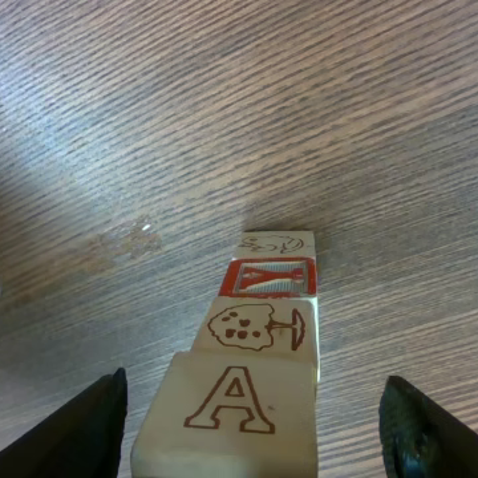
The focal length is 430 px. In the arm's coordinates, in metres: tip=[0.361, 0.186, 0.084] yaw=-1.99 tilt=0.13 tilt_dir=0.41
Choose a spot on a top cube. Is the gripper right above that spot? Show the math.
Top cube: pixel (264, 244)
Where the gripper would land: (275, 245)
Offset right in the picture: about -0.003 m
Offset up in the picture: about 0.006 m
Picture right, in the arm's axes = (cos(yaw), sin(yaw)) = (cos(-1.99), sin(-1.99)) = (-0.407, -0.913)
Picture up, in the arm's axes = (-sin(yaw), cos(yaw)) = (0.913, -0.407)
Move = offset right * picture right + offset up * picture up = -0.003 * (-0.407, -0.913) + 0.006 * (0.913, -0.407) = (0.007, 0.000) m
Target = tip + move = (0.361, 0.186) + (0.007, 0.000) = (0.368, 0.186) m
Distance to move = sqrt(0.007^2 + 0.000^2) = 0.007 m
Lined up (within 0.02 m)? 0.007 < 0.02, so yes
